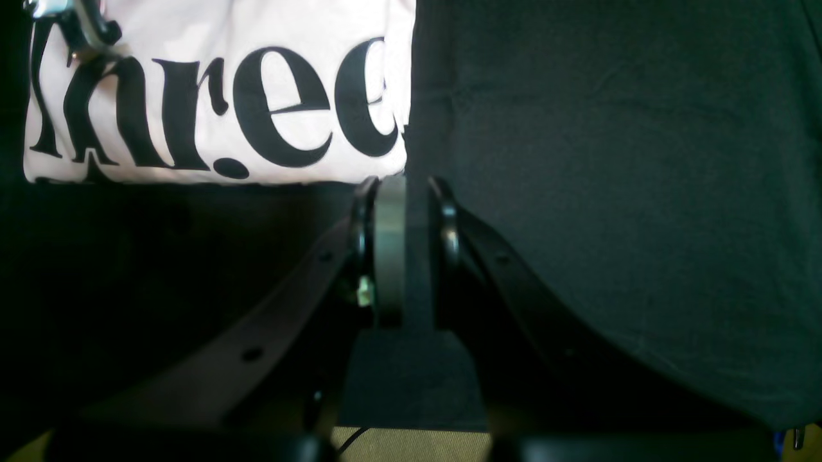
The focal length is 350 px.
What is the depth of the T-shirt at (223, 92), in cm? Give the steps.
Physical size ~ 20.6 cm
Endpoints: (28, 92), (410, 92)
Size in the image = 410 - 28 = 382 px
Distance from the camera = focal length * physical size / size in the image = 350 * 20.6 / 382 = 18.9 cm
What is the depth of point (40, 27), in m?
0.180
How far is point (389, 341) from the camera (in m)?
0.228
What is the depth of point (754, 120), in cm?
22.1
